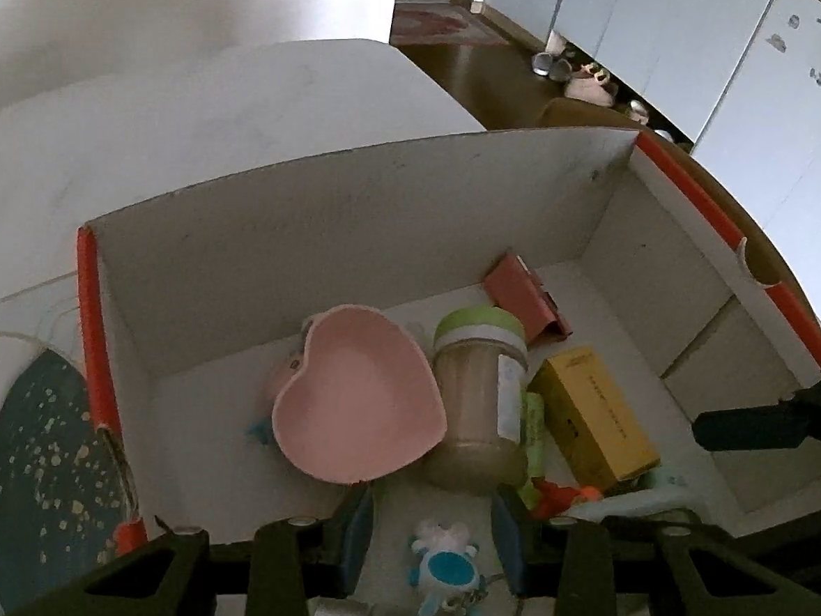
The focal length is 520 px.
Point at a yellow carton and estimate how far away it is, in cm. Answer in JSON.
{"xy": [598, 417], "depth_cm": 23.0}
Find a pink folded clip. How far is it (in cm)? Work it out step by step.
Position in the image: (528, 298)
Edges: (494, 264), (559, 340)
Size in the image = √((559 − 494)² + (340 − 264)²) = 100 px
Real size ≈ 5.7 cm
Depth = focal length × real size / size in the image = 520 × 5.7 / 100 = 29.6 cm
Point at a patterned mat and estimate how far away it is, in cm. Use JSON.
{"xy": [19, 465], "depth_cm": 18.7}
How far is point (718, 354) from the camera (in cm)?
25.1
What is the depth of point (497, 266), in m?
0.290
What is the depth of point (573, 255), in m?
0.321
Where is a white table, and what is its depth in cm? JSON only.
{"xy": [228, 110], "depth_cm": 35.1}
